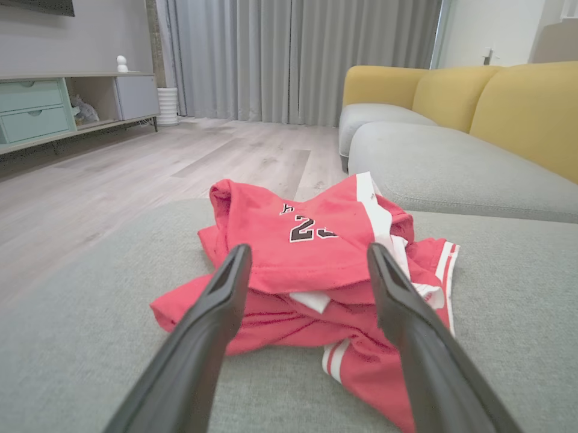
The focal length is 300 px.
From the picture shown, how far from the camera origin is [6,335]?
0.748 ft

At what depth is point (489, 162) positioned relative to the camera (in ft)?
2.497

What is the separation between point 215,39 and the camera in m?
3.390

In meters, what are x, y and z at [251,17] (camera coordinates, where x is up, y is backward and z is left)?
(2.150, -3.251, 0.401)

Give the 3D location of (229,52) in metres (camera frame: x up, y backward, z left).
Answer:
(1.854, -3.418, 0.670)

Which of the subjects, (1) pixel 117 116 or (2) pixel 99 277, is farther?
(1) pixel 117 116

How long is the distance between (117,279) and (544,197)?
78.4 centimetres

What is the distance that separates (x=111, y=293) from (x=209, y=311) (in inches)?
9.57

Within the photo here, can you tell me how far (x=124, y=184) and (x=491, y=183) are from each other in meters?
1.601

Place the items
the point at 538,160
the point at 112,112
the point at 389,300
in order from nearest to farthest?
the point at 389,300, the point at 538,160, the point at 112,112

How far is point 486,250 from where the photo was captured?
1.032 feet

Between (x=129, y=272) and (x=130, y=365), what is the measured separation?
0.122 metres

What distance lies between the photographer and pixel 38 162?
186.4cm

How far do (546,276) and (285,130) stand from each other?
3.022 m

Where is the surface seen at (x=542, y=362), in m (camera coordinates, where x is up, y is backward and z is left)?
(-0.103, -0.186, -0.178)

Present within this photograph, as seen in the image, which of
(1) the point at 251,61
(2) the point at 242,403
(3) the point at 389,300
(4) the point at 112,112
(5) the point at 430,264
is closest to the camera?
(3) the point at 389,300

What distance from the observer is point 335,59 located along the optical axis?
3296mm

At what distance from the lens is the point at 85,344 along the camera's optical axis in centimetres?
21.5

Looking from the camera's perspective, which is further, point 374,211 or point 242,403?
point 374,211

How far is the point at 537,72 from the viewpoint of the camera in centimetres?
103.3

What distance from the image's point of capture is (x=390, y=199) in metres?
0.643

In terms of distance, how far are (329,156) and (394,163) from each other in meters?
1.443

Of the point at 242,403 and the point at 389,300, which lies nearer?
the point at 389,300
